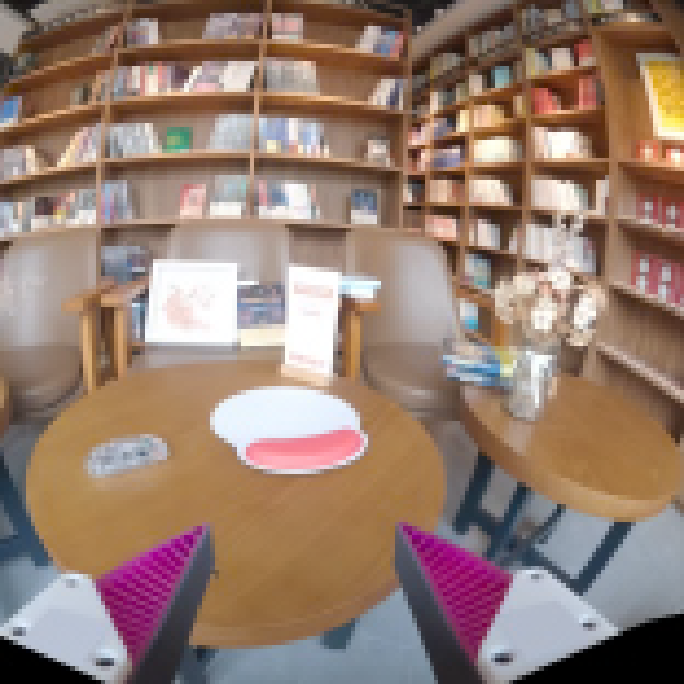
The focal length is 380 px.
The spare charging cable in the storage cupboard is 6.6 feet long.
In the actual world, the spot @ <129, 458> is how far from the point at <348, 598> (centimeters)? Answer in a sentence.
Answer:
The estimated distance from the point at <348, 598> to the spot @ <129, 458> is 32.1 cm.
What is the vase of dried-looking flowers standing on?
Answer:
The vase is standing on the smaller side table on the right.
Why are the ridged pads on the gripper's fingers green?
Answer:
They're magenta, not green.
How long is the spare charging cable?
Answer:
6.6 feet
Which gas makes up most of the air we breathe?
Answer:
Nitrogen
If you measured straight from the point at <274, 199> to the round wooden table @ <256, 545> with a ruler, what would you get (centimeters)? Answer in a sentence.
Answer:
The real-world distance between the point at <274, 199> and the round wooden table @ <256, 545> is approximately 201.2 cm.
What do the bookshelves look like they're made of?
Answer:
Wood
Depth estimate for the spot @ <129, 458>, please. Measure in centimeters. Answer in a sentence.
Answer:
As far as I can tell, the spot @ <129, 458> is 42.1 cm from the camera.
